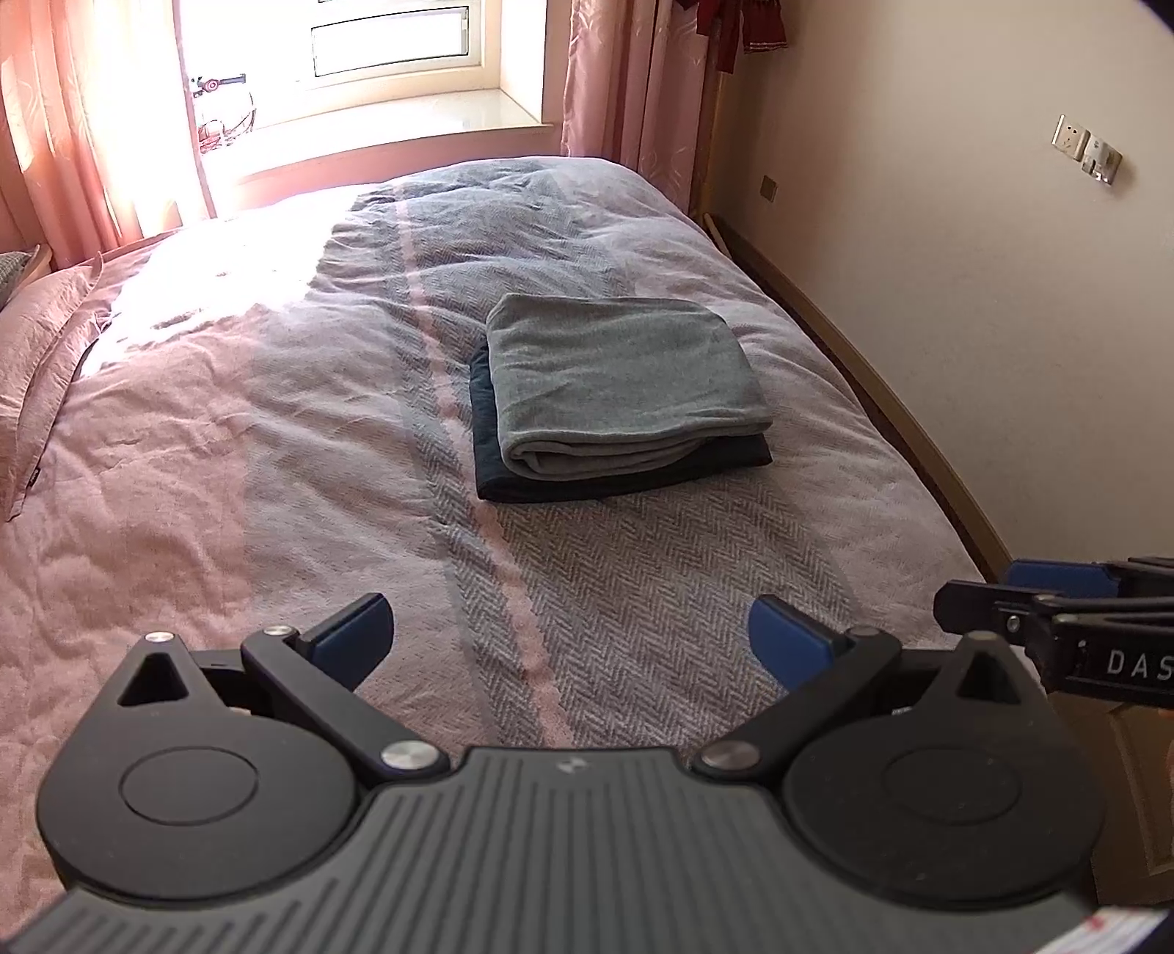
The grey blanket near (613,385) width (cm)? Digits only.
29.2
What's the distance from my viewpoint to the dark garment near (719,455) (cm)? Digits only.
58.4
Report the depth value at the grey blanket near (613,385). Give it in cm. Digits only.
59.6
